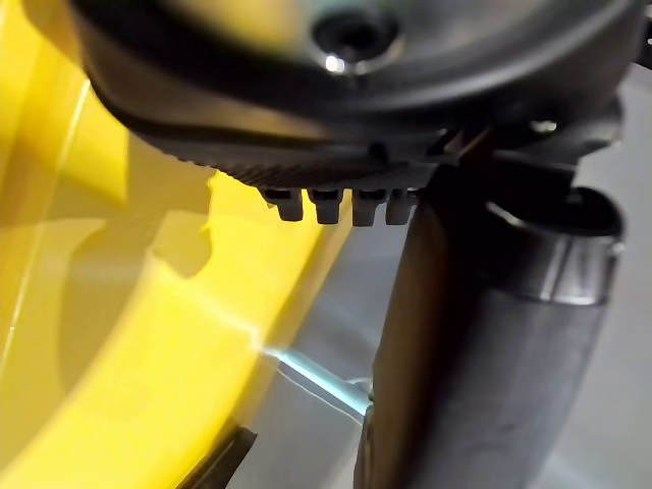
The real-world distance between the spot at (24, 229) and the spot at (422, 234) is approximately 5 in.
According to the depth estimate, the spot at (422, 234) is 2 in from the camera.
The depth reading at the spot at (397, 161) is 2 in.
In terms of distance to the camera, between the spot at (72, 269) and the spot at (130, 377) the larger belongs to the spot at (130, 377).
